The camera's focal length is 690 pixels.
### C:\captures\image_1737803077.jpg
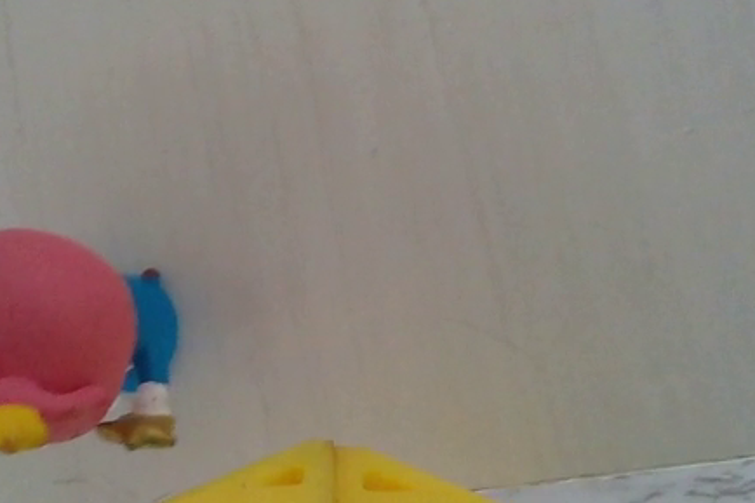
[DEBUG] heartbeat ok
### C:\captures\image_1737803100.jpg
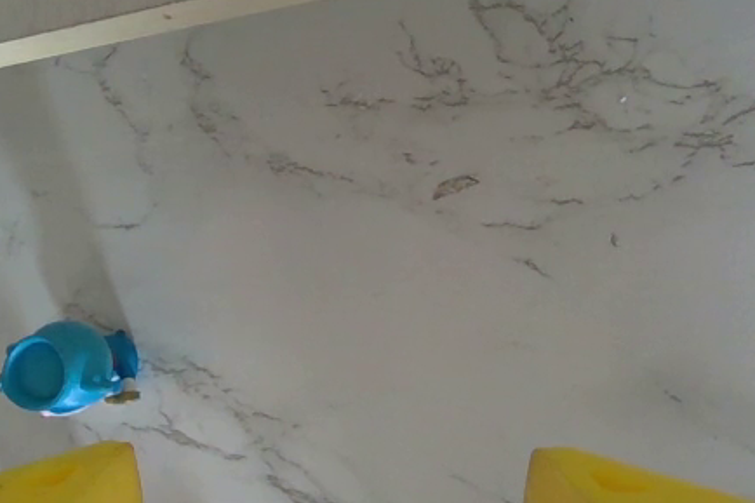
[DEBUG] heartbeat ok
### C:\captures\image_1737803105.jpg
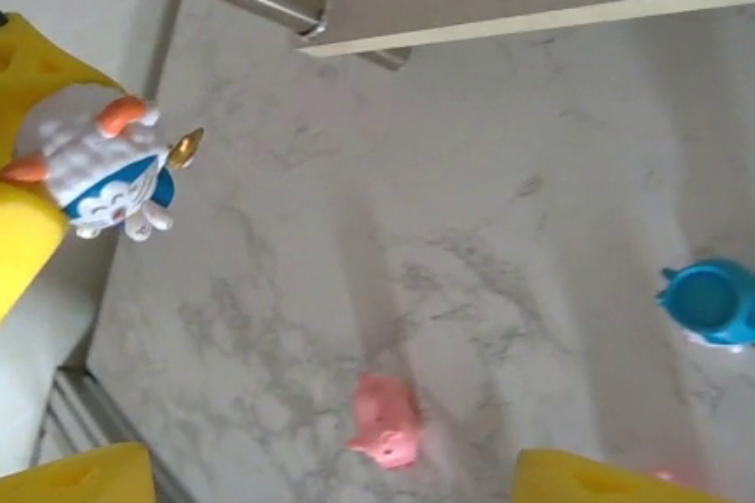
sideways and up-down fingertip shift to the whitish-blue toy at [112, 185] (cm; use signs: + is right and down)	[-4.4, -2.1]
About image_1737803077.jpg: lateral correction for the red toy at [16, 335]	left
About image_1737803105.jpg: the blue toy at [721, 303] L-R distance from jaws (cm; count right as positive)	11.9
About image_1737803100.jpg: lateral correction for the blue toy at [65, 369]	left
